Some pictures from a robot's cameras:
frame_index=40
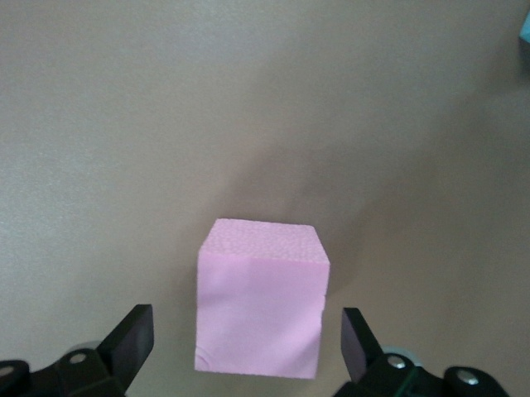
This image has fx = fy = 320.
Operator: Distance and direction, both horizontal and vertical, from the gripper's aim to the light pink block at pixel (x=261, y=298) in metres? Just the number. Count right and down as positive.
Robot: +0.008, -0.020
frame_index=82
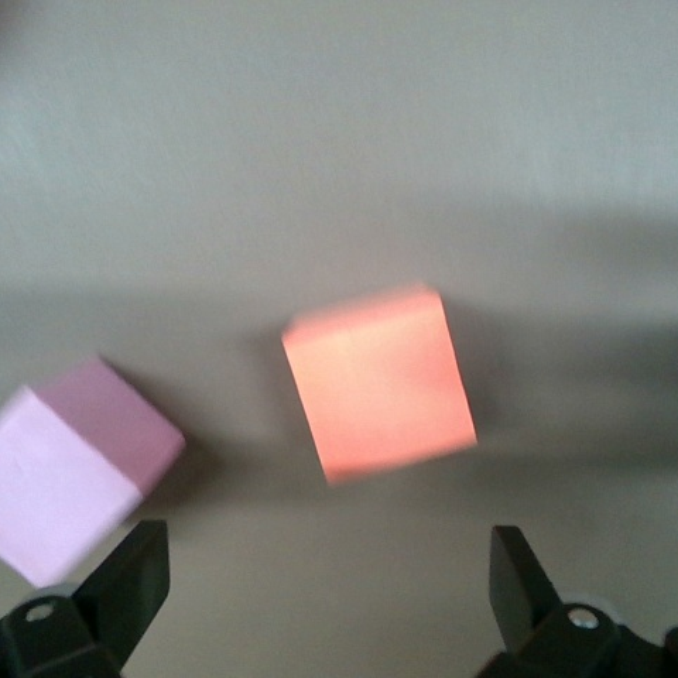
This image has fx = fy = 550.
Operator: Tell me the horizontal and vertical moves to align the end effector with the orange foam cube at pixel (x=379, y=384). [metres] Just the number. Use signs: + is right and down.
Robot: +0.016, -0.043
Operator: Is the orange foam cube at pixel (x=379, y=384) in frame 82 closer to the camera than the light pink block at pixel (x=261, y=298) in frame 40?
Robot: Nope
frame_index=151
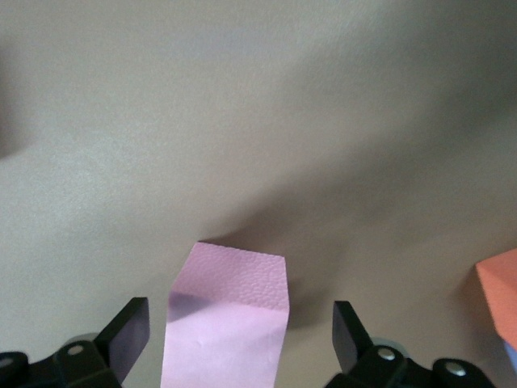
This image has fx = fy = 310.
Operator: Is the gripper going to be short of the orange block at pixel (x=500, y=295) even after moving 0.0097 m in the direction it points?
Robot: Yep
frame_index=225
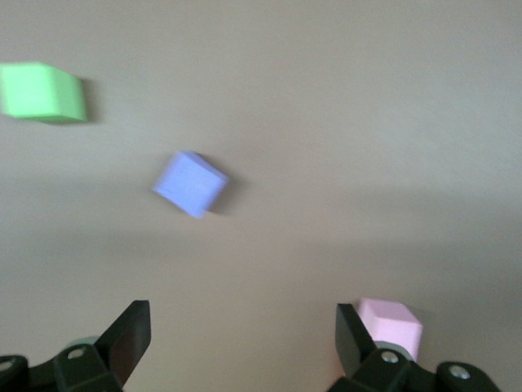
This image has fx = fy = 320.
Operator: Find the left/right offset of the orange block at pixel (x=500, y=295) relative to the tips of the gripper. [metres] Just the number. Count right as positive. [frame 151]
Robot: +0.153
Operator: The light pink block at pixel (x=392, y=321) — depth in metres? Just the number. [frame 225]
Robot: 0.404
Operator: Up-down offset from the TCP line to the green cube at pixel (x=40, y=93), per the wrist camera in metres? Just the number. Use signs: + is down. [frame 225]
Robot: -0.170
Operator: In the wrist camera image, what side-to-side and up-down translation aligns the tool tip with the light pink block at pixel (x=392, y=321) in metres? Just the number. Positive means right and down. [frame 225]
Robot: +0.176, +0.115
